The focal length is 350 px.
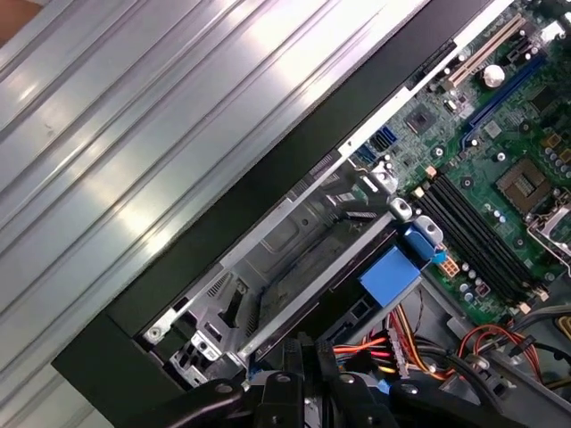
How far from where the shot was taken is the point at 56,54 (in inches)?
12.67

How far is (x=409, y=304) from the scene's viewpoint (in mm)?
335

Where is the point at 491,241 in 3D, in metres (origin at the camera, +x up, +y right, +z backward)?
(-0.020, 0.186, -0.316)

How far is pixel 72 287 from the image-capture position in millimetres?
333

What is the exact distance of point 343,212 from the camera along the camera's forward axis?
31.8cm

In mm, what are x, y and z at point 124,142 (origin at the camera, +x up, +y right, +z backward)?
(72, -151, -330)

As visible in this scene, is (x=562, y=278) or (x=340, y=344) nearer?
(x=340, y=344)

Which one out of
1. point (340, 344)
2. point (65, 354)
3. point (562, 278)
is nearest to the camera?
point (65, 354)

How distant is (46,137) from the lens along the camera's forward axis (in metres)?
0.326

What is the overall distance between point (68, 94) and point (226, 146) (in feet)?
0.505

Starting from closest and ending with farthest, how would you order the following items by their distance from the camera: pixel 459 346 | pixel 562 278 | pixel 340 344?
pixel 340 344 < pixel 459 346 < pixel 562 278

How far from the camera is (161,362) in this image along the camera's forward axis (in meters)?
0.164

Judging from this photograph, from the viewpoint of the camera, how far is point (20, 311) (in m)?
0.332

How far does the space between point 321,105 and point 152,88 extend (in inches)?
9.09

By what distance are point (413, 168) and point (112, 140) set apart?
0.919 feet

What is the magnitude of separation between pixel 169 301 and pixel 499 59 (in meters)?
0.346

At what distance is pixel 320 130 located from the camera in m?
0.161

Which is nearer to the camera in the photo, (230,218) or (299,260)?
(230,218)

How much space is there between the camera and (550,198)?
1.063ft

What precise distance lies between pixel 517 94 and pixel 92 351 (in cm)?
38.4

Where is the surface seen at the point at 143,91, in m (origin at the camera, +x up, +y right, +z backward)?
(0.119, -0.133, -0.328)

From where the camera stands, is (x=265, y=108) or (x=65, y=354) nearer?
(x=65, y=354)

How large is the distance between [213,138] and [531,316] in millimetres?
337
